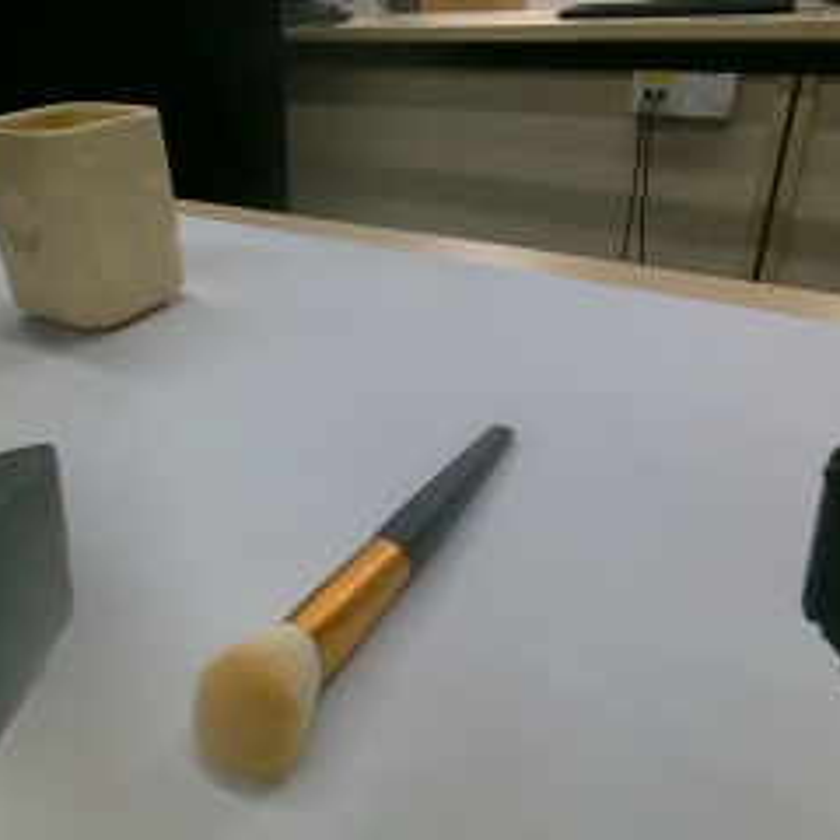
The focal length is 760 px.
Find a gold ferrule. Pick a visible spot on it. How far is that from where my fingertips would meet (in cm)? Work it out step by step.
Where the fingertips would meet: at (426, 463), depth ≈ 11.2 cm
Gold ferrule: at (344, 607), depth ≈ 20.9 cm
Forward = object depth − fingertip depth = 20.9 − 11.2 = 9.7 cm
Right of the fingertips ≈ -1.5 cm
Down from the fingertips ≈ 4.5 cm
Straight-line distance = √(forward² + right² + down²) = √(9.7² + (-1.5)² + 4.5²) = 10.8 cm
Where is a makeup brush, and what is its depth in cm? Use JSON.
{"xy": [260, 680], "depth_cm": 17.9}
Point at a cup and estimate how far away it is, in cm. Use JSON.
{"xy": [71, 159], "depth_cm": 37.4}
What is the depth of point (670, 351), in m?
0.369
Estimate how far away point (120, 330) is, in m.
0.426
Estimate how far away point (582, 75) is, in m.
1.375
